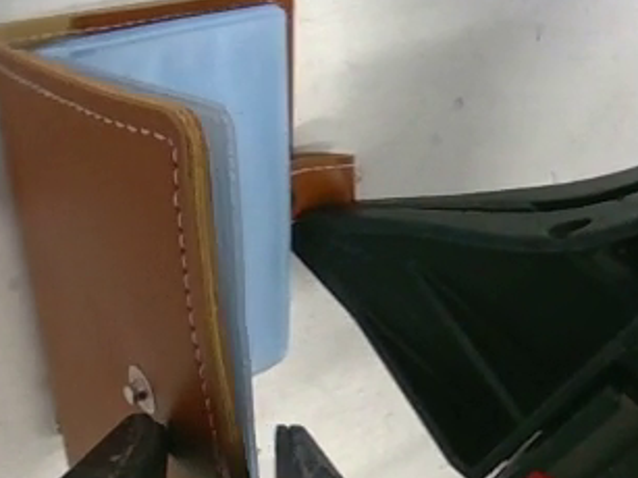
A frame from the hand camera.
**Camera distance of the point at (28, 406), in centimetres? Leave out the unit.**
21.0

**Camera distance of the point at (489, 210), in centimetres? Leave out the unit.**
21.1

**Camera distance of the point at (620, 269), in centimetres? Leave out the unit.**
18.0

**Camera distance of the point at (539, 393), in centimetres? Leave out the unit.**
20.2

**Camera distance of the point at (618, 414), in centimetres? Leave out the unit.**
18.1

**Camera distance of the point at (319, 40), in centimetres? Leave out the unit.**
23.4

